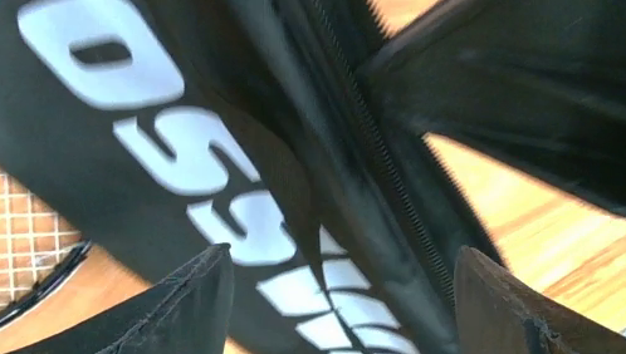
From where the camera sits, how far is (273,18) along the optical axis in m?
0.143

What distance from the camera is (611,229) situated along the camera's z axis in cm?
41.7

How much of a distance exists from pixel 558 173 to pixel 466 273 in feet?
0.107

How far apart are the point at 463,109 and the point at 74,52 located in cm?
16.3

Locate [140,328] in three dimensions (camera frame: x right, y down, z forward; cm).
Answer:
(-2.8, 2.4, 8.8)

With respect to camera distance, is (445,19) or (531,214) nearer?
(445,19)

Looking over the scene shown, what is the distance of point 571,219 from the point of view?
396 mm

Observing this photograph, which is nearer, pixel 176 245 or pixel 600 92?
pixel 600 92

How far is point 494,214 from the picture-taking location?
36.3 centimetres

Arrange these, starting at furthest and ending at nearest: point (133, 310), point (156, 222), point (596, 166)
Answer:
point (156, 222), point (596, 166), point (133, 310)

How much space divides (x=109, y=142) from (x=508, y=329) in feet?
0.620

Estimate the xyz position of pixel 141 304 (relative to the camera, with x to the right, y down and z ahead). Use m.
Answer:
(-0.031, 0.023, 0.100)

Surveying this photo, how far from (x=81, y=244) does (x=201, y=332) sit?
0.153 meters

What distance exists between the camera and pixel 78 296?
251 millimetres

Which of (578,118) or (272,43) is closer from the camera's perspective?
(578,118)

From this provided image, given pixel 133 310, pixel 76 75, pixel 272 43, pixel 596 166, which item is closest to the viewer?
pixel 133 310

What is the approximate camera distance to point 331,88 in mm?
148

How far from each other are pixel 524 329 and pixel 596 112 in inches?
2.12

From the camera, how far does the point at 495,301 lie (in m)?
0.106

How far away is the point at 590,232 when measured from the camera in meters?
0.406

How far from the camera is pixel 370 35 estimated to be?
0.140 m

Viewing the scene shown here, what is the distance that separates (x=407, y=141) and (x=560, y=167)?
0.041 meters

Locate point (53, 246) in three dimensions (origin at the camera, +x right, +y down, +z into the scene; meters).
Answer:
(-0.113, 0.031, 0.244)
